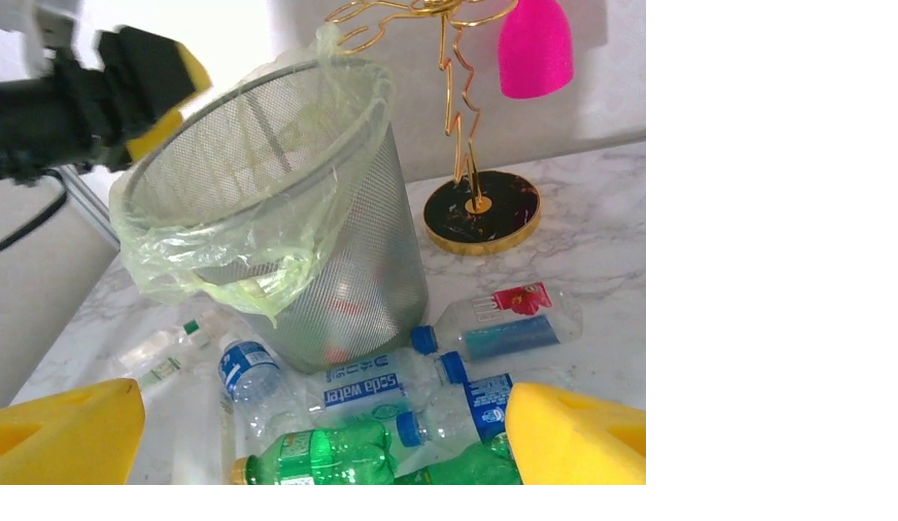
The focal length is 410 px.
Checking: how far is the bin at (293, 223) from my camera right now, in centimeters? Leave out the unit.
27.5
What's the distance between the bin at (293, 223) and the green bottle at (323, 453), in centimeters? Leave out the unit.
22.4
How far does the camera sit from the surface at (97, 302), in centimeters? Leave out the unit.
79.7
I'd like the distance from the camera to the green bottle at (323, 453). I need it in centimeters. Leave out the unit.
36.4
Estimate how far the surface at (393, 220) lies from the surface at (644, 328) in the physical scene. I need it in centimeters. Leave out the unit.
27.2
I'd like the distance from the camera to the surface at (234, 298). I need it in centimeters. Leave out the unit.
34.2
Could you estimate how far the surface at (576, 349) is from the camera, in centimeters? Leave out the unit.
40.1
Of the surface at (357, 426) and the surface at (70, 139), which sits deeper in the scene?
surface at (357, 426)
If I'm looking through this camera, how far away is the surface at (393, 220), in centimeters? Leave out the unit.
36.6
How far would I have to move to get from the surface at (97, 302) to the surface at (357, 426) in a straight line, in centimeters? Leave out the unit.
63.7
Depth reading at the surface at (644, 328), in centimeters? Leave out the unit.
39.1
